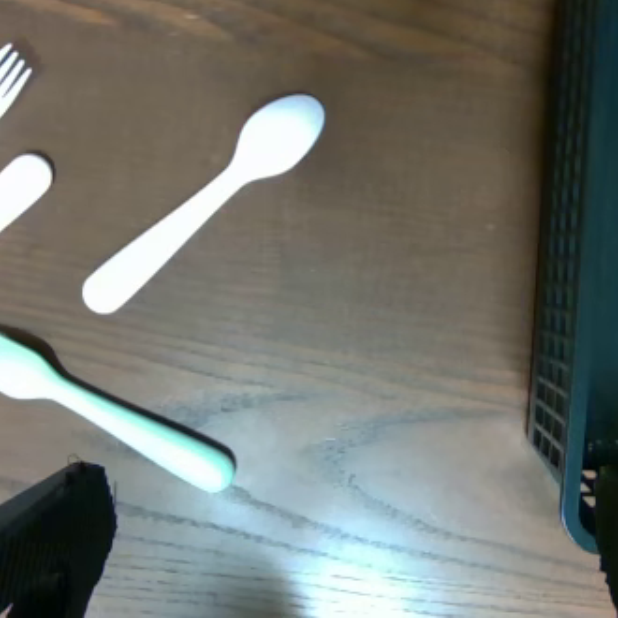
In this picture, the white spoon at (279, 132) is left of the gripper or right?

left

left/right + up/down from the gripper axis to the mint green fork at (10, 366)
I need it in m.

left by 0.171; down by 0.103

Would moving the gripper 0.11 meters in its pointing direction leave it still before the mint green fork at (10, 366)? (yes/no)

Yes

